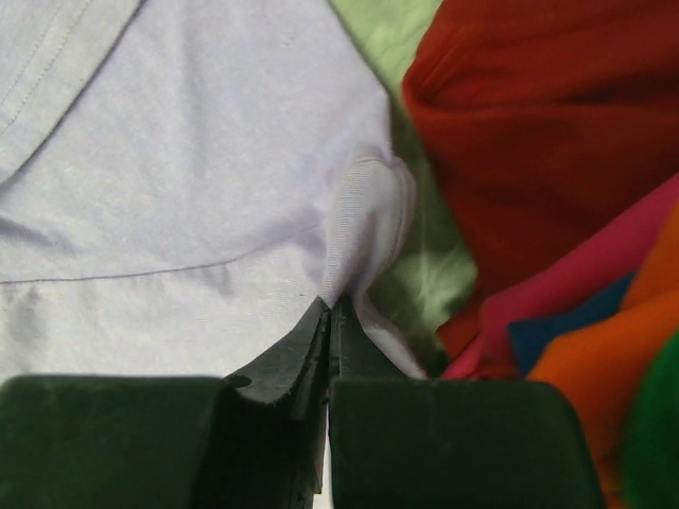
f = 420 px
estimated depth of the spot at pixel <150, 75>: 163 mm
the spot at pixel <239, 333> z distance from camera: 186 mm
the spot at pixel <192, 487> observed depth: 30 mm
